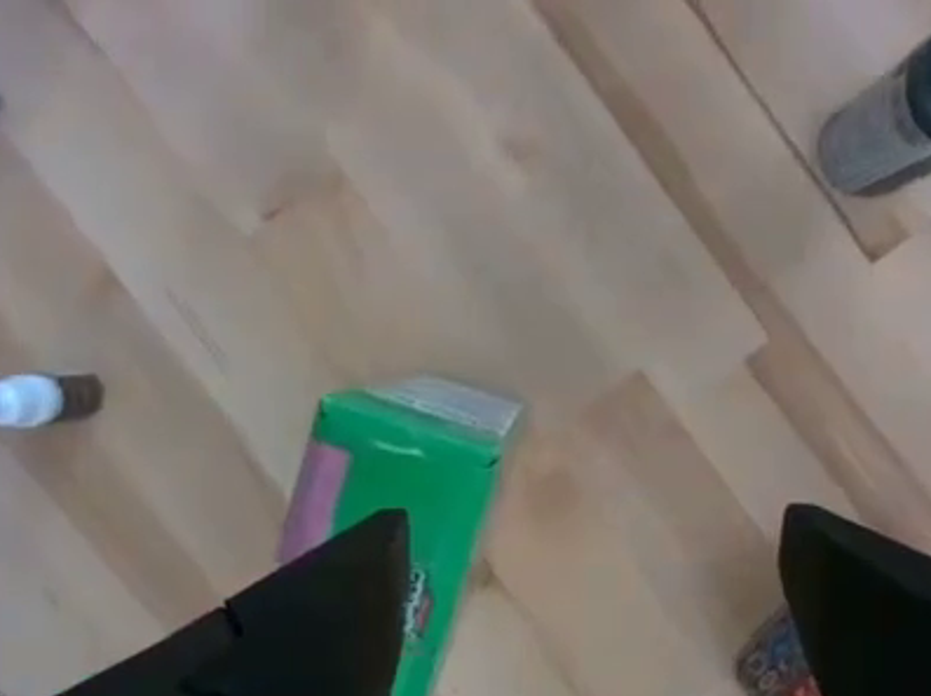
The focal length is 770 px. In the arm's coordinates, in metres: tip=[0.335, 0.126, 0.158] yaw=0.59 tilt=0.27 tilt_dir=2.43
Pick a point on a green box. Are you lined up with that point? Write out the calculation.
Green box: pixel (425, 481)
Going straight down, the gripper lands at: (604, 429)
Offset right in the image ≈ -0.037 m
Offset up in the image ≈ 0.002 m
Image right, in the arm's axes = (cos(yaw), sin(yaw)) = (cos(0.59), sin(0.59)) = (0.831, 0.556)
Image up, in the arm's axes = (-sin(yaw), cos(yaw)) = (-0.556, 0.831)
Move = offset right * image right + offset up * image up = -0.037 * (0.831, 0.556) + 0.002 * (-0.556, 0.831) = (-0.032, -0.019) m
Goal = tip + move = (0.335, 0.126) + (-0.032, -0.019) = (0.303, 0.107) m
Distance to move = sqrt((-0.032)^2 + (-0.019)^2) = 0.037 m
Lined up (within 0.02 m)? 0.037 >= 0.02, so no
